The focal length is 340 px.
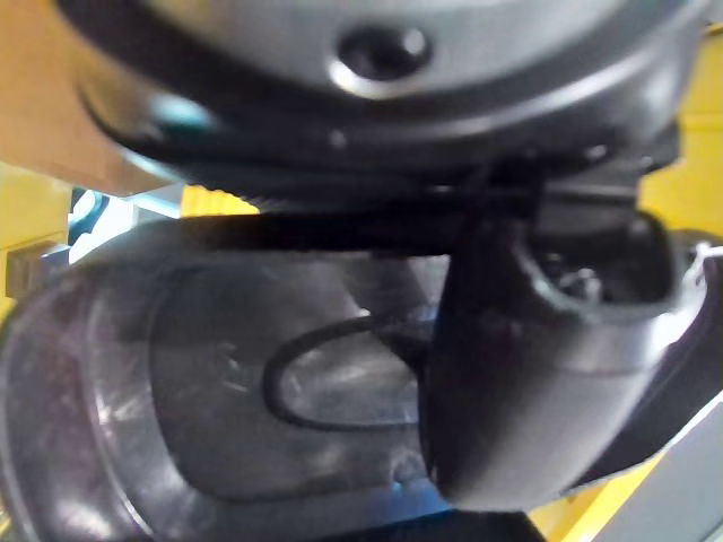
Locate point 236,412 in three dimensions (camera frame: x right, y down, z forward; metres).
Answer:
(-0.052, 0.046, 0.126)

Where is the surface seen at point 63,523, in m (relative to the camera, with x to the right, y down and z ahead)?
(-0.073, 0.055, 0.076)

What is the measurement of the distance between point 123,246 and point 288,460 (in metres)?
0.092

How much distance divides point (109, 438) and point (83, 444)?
11mm

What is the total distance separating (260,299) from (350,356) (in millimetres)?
38

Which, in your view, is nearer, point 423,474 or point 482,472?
point 482,472

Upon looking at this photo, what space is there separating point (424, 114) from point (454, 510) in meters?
0.122

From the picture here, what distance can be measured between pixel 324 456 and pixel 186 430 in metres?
0.050

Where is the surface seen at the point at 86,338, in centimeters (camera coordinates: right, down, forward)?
(-7.4, 1.2, 8.5)

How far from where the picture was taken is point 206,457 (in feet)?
0.380

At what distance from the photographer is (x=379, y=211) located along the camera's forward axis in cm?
7.0

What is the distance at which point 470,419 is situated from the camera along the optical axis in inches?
2.55

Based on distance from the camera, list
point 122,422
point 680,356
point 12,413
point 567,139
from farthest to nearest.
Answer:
point 680,356 > point 122,422 > point 12,413 > point 567,139

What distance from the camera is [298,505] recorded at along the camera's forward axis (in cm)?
11.0

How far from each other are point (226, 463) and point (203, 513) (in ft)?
0.064

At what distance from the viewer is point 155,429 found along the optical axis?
11.3 centimetres

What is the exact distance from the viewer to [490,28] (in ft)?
0.150

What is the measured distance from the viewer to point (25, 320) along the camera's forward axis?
7.0 centimetres

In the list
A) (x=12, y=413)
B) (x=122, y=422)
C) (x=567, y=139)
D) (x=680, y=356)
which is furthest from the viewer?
(x=680, y=356)

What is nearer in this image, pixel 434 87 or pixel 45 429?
pixel 434 87

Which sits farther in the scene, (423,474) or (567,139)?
(423,474)

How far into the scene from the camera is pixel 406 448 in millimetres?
125

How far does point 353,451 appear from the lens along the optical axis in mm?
128
